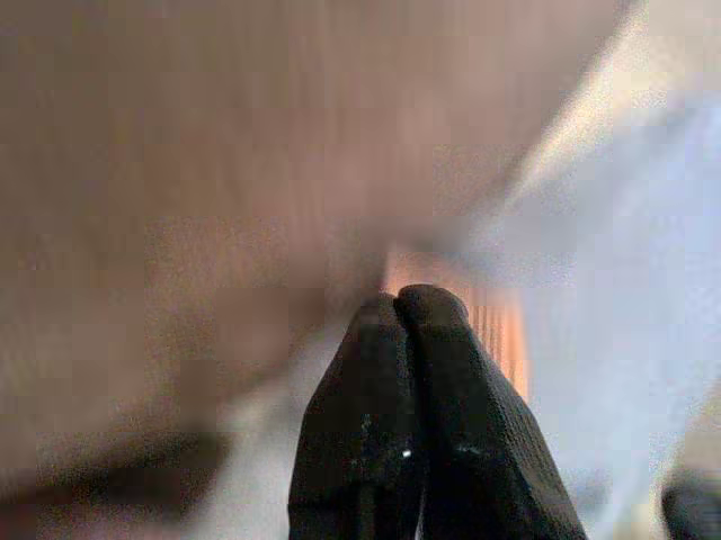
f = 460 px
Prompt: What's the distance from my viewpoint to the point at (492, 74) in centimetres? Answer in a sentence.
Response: That's 16.5 centimetres.

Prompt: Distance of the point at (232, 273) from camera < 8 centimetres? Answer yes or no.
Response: no

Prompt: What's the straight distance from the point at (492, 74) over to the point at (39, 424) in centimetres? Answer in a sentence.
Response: I'd say 18.7 centimetres.

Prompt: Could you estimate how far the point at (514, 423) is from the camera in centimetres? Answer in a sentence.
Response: The point at (514, 423) sits about 6.2 centimetres away.

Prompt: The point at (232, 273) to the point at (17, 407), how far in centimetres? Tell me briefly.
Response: Roughly 7.2 centimetres in a straight line.

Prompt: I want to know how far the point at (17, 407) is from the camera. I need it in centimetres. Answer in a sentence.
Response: It's 13.3 centimetres away.

